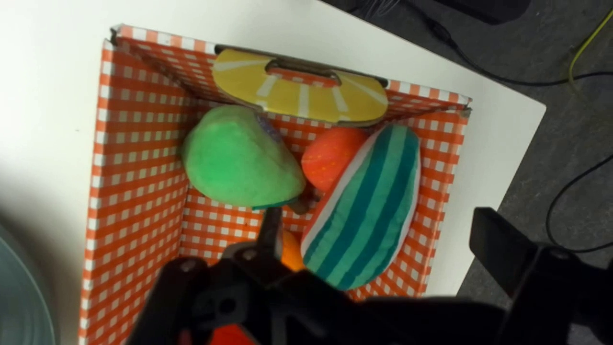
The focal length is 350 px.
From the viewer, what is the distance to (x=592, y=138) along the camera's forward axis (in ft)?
3.647

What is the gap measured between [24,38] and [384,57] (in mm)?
255

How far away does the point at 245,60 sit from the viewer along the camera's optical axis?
15.9 centimetres

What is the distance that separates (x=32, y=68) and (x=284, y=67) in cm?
20.0

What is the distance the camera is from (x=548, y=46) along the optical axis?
1036 millimetres

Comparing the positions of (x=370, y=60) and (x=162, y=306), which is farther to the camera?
(x=370, y=60)

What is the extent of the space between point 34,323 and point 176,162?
0.173m

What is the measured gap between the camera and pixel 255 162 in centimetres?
21.1

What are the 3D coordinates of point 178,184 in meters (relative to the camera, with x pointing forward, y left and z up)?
(0.254, 0.094, -0.008)

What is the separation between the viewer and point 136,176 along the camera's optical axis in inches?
7.77

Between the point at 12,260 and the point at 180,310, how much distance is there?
0.830ft

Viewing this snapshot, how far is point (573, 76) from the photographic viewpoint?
1.060 metres

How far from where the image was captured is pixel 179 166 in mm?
248

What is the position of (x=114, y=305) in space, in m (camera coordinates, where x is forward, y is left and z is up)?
(0.200, 0.110, -0.076)

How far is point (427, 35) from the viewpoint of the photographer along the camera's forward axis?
993 mm

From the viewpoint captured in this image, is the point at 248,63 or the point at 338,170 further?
the point at 338,170

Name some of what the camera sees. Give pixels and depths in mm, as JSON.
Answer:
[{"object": "watermelon plushie", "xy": [364, 210], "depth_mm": 187}, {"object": "green pear plushie", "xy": [239, 158], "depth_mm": 207}]

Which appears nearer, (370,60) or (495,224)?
(495,224)
